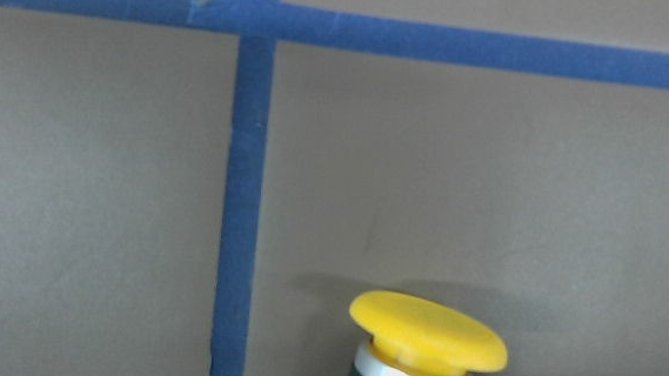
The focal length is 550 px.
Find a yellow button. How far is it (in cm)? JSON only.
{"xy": [426, 338], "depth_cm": 12.9}
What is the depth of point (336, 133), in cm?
15.3
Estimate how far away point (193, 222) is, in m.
0.154
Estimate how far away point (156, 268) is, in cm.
15.4
